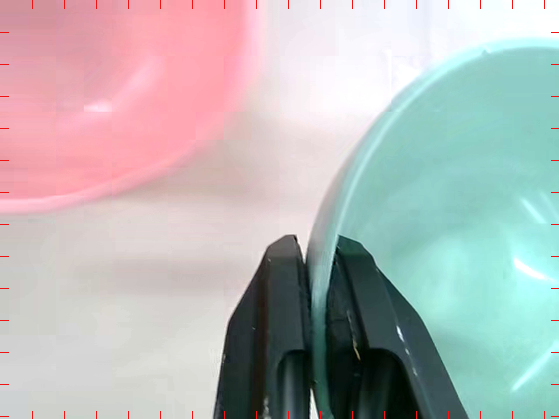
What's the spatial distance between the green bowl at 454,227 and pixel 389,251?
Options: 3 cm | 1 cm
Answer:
3 cm
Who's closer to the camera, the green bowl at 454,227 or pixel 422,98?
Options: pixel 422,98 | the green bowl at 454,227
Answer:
pixel 422,98
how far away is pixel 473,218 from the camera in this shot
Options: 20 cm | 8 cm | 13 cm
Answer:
13 cm
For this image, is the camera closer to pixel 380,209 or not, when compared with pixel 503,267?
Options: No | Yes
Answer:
Yes
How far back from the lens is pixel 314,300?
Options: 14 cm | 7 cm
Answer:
7 cm
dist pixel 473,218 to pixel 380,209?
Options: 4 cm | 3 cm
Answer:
4 cm
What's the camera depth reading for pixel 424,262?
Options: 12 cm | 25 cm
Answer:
12 cm
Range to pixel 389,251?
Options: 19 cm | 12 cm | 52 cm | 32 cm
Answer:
12 cm
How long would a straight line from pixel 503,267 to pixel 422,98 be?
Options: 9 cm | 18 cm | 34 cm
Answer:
9 cm
